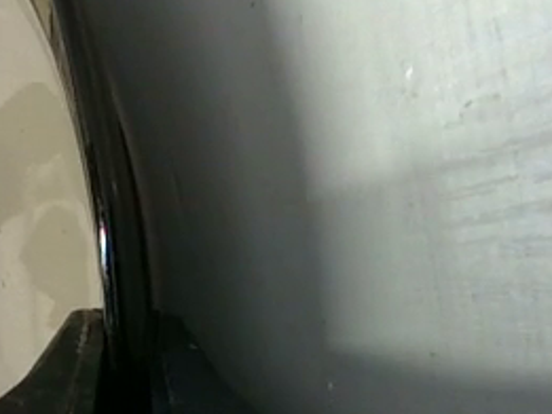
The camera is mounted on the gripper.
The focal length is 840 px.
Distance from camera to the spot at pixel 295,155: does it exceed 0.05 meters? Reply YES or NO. YES
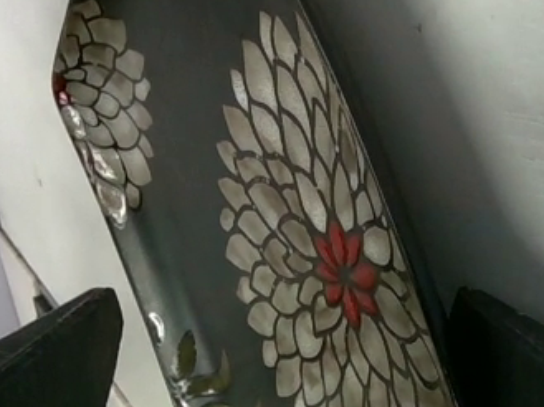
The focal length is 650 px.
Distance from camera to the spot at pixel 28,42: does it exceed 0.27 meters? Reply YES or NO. YES
